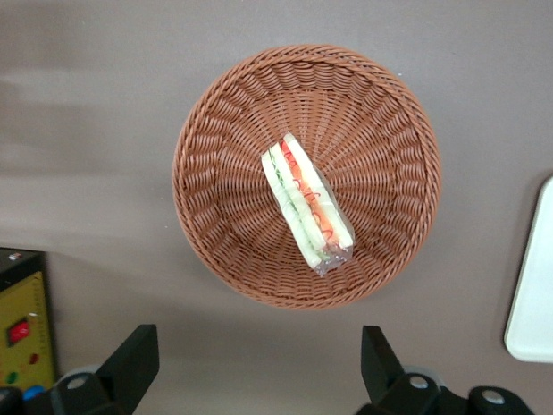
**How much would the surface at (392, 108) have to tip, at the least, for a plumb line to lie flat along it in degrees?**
27

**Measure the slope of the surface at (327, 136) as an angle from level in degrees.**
7

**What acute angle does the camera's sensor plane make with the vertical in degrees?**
76

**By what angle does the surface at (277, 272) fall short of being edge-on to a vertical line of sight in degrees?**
33

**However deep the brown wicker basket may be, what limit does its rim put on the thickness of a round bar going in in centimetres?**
27.3

